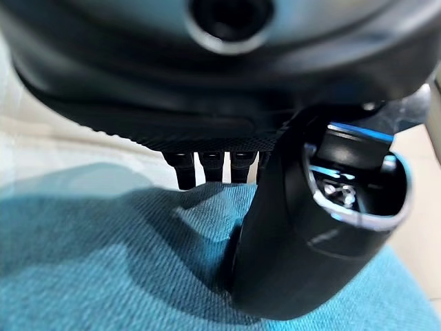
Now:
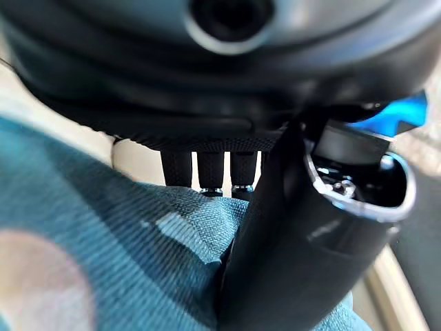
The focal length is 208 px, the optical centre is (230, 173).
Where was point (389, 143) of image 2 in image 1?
on the gripper
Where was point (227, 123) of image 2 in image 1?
on the gripper
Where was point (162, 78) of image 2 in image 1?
on the gripper
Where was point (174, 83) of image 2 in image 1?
on the gripper
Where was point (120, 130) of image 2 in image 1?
on the gripper
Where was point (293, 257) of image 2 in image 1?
on the gripper
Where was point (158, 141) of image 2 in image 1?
on the gripper
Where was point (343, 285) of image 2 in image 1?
on the gripper
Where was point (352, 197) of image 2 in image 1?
on the gripper
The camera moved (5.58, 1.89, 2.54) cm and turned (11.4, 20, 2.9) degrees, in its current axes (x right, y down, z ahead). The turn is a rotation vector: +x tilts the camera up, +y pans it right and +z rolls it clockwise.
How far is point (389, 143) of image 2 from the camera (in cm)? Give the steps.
Same point in image 1: it moves with the camera, so can't triangulate
Estimated depth: about 6.0 cm
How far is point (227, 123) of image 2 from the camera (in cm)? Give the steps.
Same point in image 1: it moves with the camera, so can't triangulate
Estimated depth: about 6.6 cm
